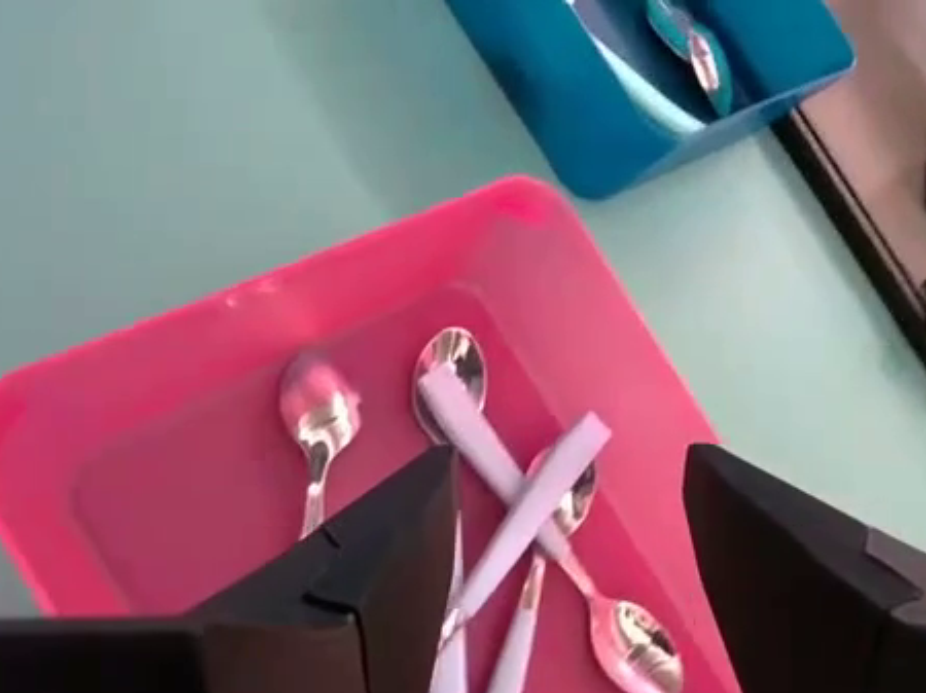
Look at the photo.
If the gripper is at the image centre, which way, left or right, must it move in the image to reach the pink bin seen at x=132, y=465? left
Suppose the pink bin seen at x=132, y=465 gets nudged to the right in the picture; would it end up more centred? yes
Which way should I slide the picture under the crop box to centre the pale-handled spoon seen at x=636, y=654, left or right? left
